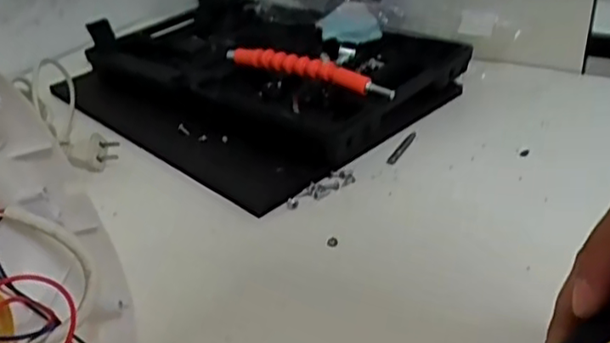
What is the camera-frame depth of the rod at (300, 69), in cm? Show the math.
Opposite edges: (229, 49), (394, 91)
Real span parallel to the image plane ≈ 14.6 cm
Span in pixels = √((394 − 229)² + (91 − 49)²) = 170 px
Focal length ≈ 620 px
Depth = focal length × real span / span in pixels = 620 × 14.6 / 170 = 53.2 cm
